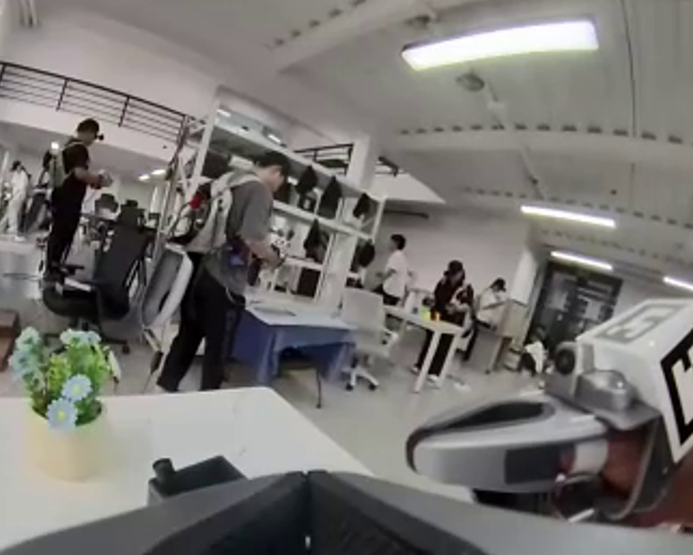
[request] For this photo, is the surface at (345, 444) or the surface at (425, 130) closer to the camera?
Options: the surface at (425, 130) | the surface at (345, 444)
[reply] the surface at (345, 444)
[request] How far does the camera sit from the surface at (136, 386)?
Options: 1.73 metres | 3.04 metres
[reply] 1.73 metres
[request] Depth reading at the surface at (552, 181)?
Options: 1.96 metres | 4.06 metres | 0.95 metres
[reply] 4.06 metres
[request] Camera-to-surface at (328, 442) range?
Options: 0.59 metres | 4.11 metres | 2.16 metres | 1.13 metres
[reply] 0.59 metres
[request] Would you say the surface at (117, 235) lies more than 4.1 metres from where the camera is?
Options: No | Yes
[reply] No
